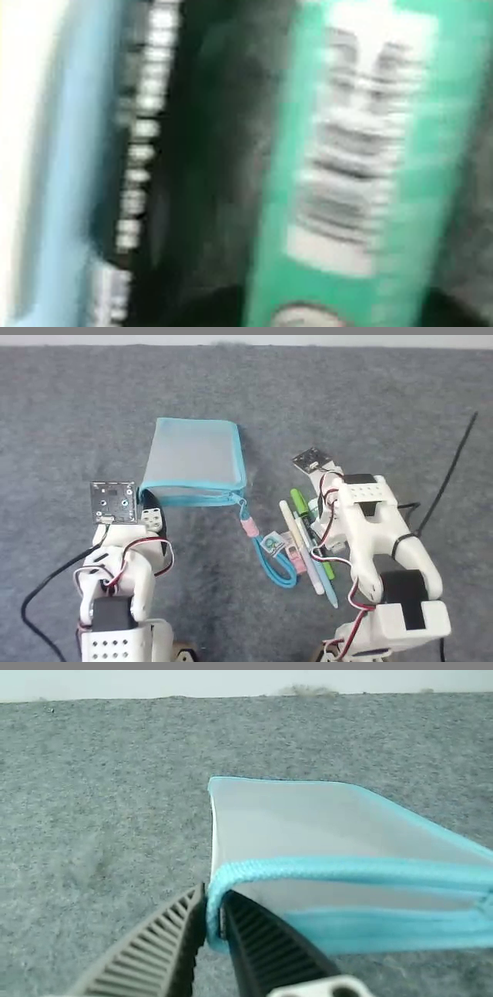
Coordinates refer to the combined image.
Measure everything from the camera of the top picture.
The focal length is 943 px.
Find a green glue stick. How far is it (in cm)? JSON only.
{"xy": [380, 87], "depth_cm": 9.0}
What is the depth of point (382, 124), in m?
0.091
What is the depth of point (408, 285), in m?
0.102
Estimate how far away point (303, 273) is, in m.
0.100
